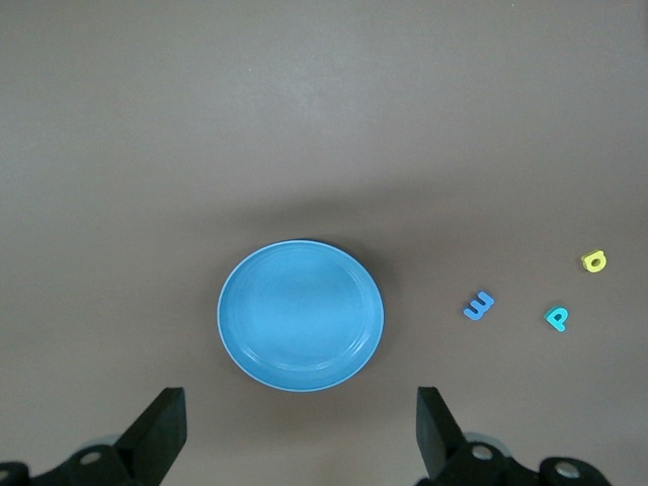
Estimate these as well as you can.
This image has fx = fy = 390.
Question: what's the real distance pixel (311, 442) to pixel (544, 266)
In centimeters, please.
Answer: 38.7 cm

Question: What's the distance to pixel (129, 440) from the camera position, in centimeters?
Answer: 11.5 cm

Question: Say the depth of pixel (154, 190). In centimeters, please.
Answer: 44.8 cm

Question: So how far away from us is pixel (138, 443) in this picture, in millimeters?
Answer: 114 mm

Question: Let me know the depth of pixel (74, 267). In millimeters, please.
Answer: 470 mm

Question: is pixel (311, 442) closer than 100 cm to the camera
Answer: yes

